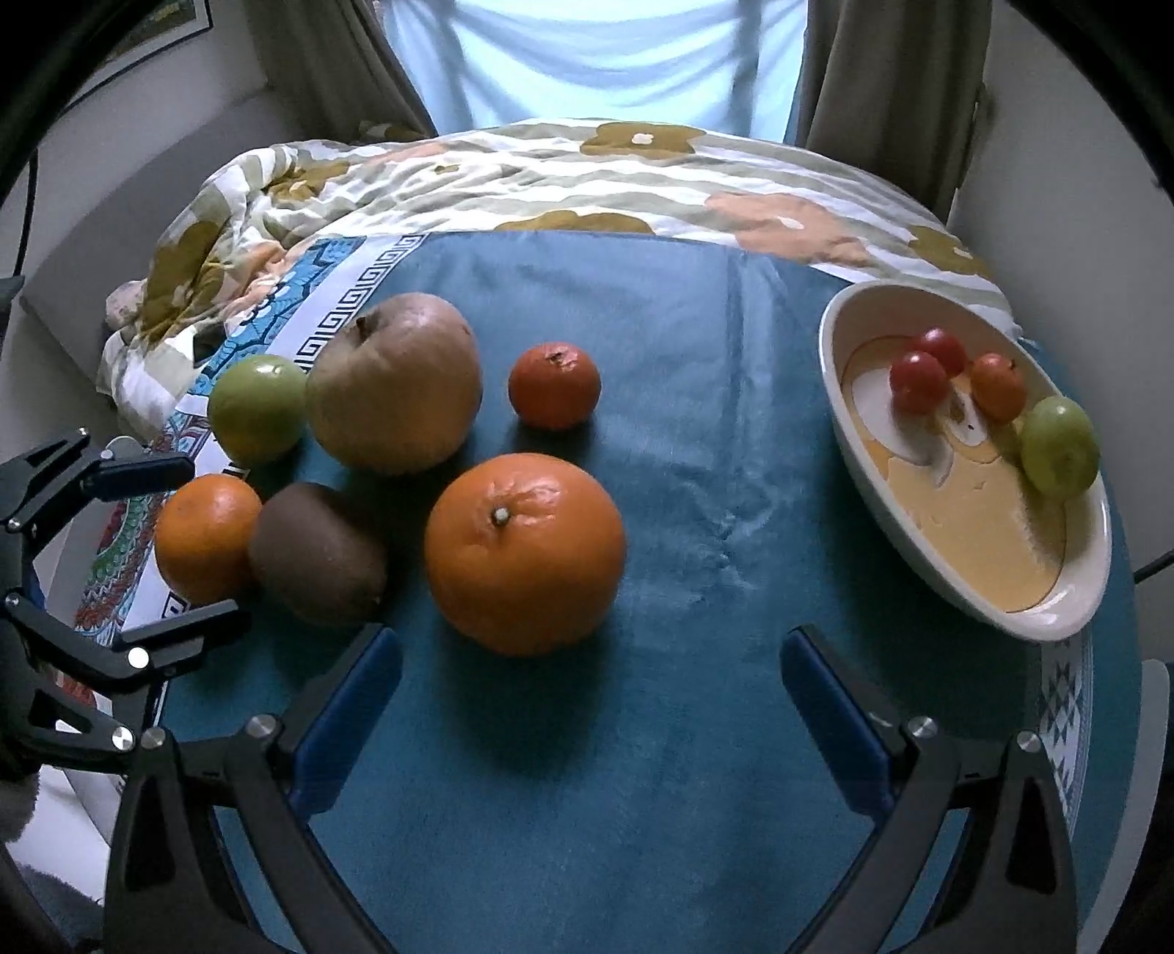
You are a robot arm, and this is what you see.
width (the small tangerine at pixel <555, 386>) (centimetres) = 4
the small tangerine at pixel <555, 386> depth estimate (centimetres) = 17
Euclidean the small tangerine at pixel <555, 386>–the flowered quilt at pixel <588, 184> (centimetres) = 75
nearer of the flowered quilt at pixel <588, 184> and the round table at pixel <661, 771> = round table
